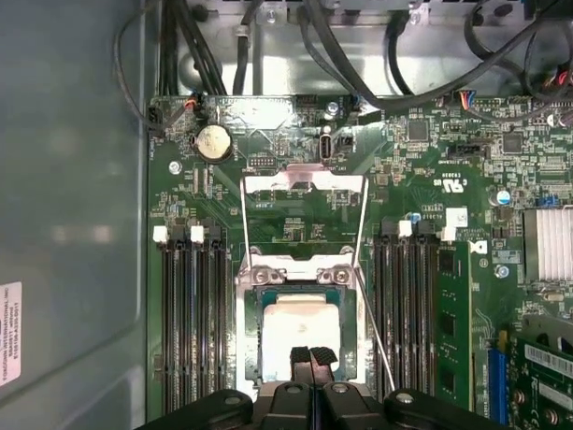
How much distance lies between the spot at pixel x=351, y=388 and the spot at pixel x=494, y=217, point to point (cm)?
16.1 cm.
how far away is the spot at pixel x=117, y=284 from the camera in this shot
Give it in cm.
18.5 cm.
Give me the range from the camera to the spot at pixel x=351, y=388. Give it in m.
0.113 m.
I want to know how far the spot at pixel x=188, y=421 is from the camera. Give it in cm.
9.1 cm.
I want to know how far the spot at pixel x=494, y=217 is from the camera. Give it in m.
0.222 m.
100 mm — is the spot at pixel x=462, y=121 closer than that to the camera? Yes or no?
No.
